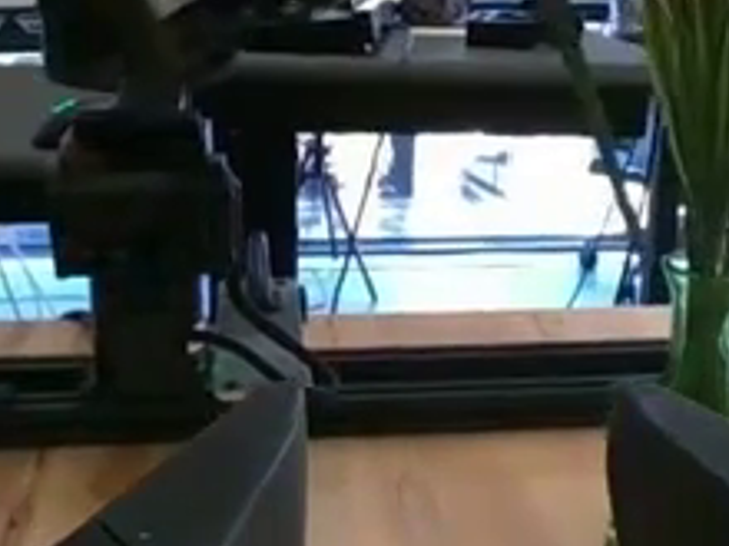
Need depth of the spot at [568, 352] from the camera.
603 mm or so.
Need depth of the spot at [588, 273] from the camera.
3398 mm or so.
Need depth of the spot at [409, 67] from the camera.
902 mm or so.
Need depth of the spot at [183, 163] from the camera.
493 mm or so.
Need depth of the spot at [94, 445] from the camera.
532 mm or so.
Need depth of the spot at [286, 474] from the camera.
87 mm or so.
